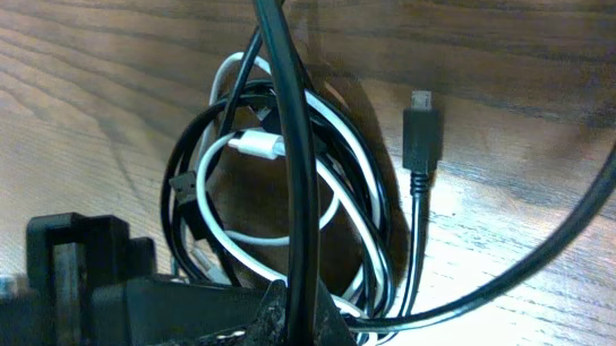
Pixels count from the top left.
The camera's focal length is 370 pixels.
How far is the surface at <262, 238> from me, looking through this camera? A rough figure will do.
178 mm

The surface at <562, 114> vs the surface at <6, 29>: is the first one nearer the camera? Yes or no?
yes

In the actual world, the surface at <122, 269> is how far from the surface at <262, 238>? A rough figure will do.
64 mm

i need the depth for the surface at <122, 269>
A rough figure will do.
140 mm

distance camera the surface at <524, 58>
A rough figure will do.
112 mm

